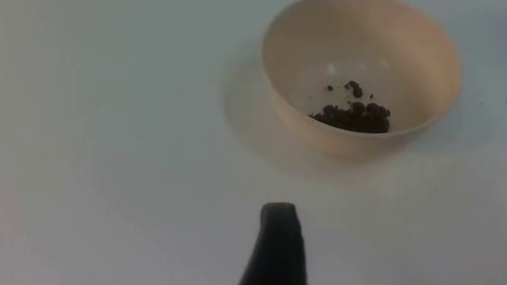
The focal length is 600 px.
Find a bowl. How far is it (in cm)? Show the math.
Location: (331, 39)
Edges: (272, 99), (450, 40)
Apparent span = √((450 - 272)² + (99 - 40)²) = 188 px
Real span ≈ 14.9 cm
Distance from the camera = focal length · real span / apparent span = 600 · 14.9 / 188 = 47.6 cm
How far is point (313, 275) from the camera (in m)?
0.409
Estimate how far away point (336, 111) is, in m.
0.495
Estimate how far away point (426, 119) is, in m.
0.468
